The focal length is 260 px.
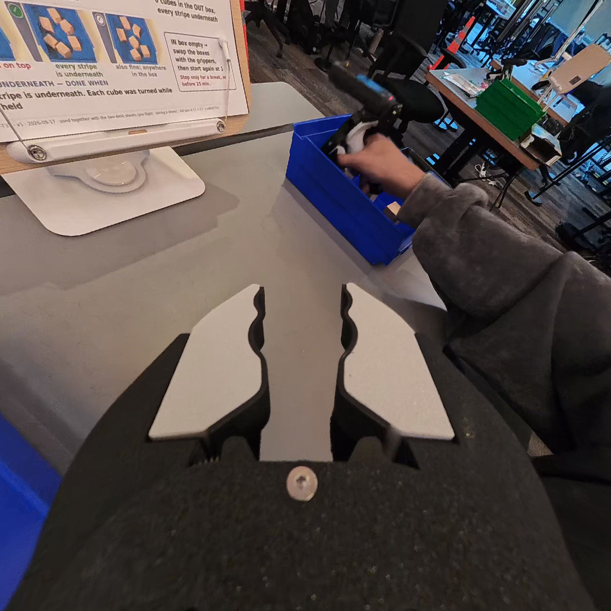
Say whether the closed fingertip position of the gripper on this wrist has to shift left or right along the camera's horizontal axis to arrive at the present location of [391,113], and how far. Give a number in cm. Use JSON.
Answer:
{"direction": "right", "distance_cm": 13.5}

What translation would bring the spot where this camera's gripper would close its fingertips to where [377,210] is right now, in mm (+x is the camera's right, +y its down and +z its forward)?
(120, -146, 277)

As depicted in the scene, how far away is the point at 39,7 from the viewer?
201 millimetres

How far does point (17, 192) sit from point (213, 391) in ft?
1.494

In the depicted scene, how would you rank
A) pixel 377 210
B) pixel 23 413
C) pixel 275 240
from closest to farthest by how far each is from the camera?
1. pixel 23 413
2. pixel 377 210
3. pixel 275 240

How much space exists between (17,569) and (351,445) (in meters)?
0.314

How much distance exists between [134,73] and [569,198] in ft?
17.214

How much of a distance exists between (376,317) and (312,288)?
0.331 m

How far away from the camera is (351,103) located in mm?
2528

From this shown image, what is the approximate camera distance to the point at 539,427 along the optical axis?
38.3 centimetres

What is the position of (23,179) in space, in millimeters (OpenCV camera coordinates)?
(-369, -165, 335)

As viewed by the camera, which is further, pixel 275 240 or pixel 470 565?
pixel 275 240

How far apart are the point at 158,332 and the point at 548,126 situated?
7.371ft

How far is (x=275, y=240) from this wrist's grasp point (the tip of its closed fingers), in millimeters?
326

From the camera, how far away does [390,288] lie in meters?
0.497

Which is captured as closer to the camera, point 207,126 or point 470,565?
point 470,565

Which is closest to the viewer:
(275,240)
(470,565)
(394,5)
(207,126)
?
(470,565)

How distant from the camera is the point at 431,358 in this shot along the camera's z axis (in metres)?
0.082

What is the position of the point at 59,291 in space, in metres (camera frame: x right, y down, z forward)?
(-0.284, -0.016, 0.296)

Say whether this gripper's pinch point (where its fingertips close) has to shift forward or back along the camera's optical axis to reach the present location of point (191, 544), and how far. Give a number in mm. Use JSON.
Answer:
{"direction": "back", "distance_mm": 102}

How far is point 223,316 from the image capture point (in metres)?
0.101

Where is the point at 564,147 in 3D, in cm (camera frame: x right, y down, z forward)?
(278.5, -170.3, 275.8)

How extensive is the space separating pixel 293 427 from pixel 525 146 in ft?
5.726

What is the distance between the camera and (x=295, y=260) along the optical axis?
44.2 centimetres

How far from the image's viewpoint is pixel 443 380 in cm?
7.5

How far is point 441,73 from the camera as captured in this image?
1.418 m

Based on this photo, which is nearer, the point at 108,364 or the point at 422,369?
the point at 422,369
